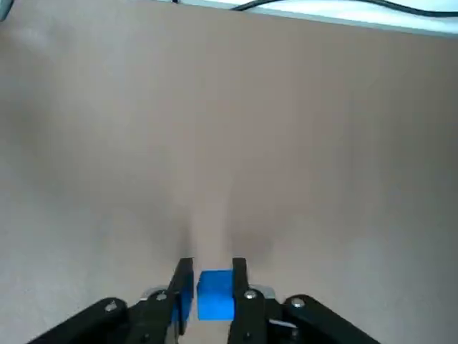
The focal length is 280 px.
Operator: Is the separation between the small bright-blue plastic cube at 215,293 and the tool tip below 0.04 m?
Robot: yes
